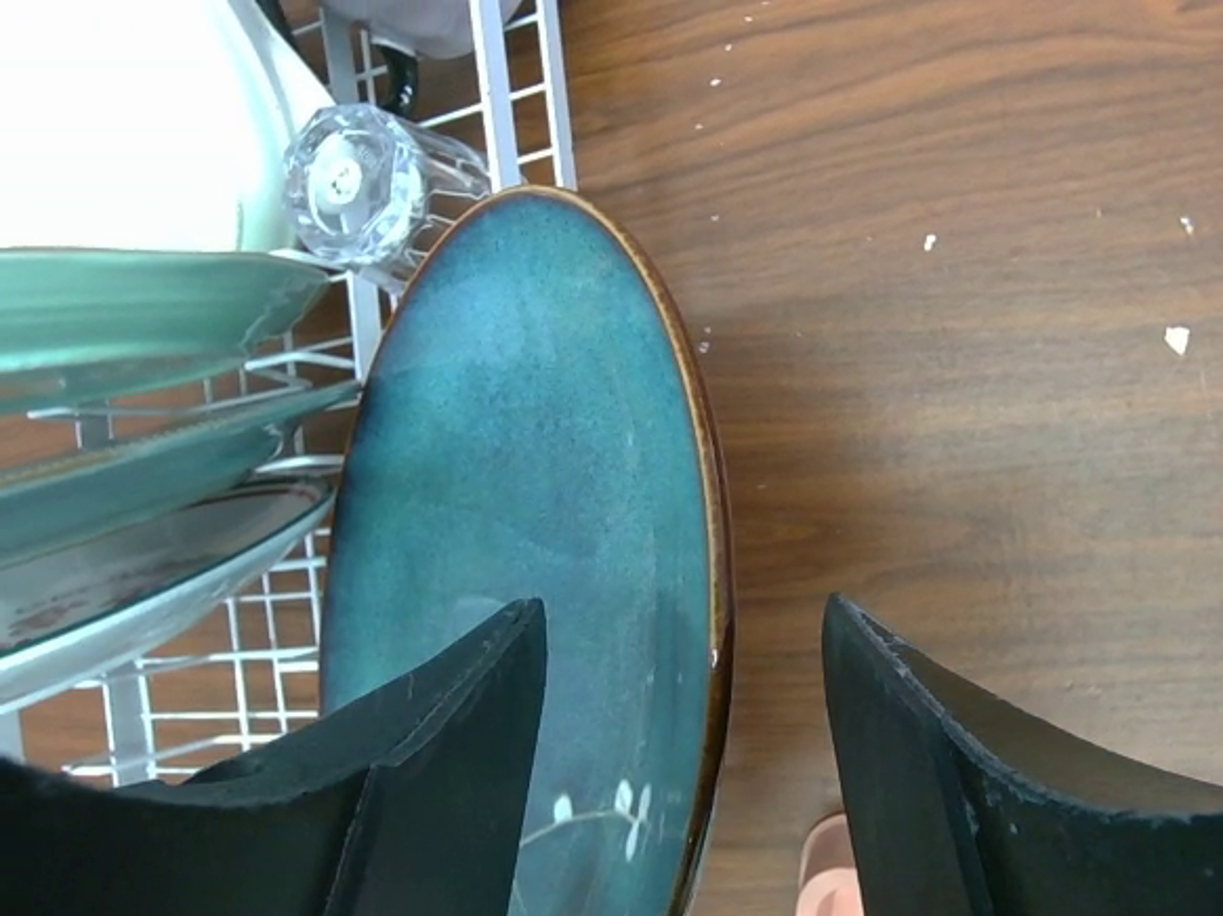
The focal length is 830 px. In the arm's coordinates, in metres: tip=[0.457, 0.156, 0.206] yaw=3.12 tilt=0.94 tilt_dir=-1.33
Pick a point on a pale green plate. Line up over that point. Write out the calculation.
Pale green plate: pixel (99, 324)
Spot straight below the gripper: (682, 615)
Error right in the picture ~ -0.167 m
Error up in the picture ~ 0.070 m
Picture right, in the arm's axes = (cos(yaw), sin(yaw)) = (cos(3.12), sin(3.12)) = (-1.000, 0.022)
Picture up, in the arm's axes = (-sin(yaw), cos(yaw)) = (-0.022, -1.000)
Move = error right * picture right + error up * picture up = -0.167 * (-1.000, 0.022) + 0.070 * (-0.022, -1.000) = (0.165, -0.074) m
Goal = tip + move = (0.457, 0.156) + (0.165, -0.074) = (0.622, 0.082) m
Length of the move = sqrt(0.165**2 + (-0.074)**2) = 0.181 m
Already lined up (within 0.02 m)? 0.181 >= 0.02, so no
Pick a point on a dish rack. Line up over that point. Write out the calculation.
Dish rack: pixel (225, 688)
Spot straight below the gripper: (682, 615)
Error right in the picture ~ -0.324 m
Error up in the picture ~ -0.065 m
Picture right, in the arm's axes = (cos(yaw), sin(yaw)) = (cos(3.12), sin(3.12)) = (-1.000, 0.022)
Picture up, in the arm's axes = (-sin(yaw), cos(yaw)) = (-0.022, -1.000)
Move = error right * picture right + error up * picture up = -0.324 * (-1.000, 0.022) + (-0.065) * (-0.022, -1.000) = (0.325, 0.058) m
Goal = tip + move = (0.457, 0.156) + (0.325, 0.058) = (0.782, 0.214) m
Length of the move = sqrt(0.325**2 + 0.058**2) = 0.330 m
Already lined up (within 0.02 m)? 0.330 >= 0.02, so no
